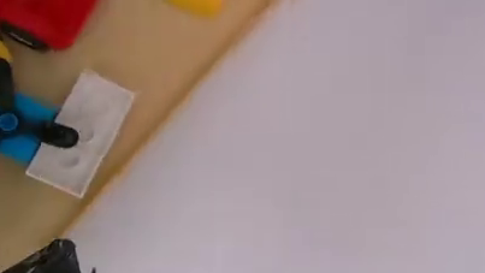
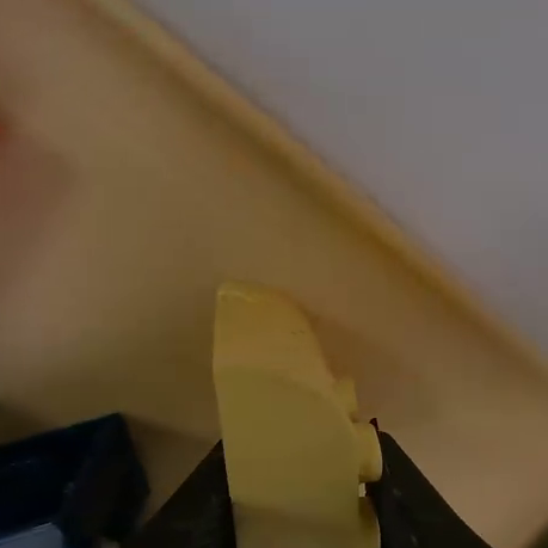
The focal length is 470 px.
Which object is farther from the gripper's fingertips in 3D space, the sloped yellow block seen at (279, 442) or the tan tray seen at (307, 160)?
The tan tray
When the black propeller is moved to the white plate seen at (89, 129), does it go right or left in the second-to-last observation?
Right
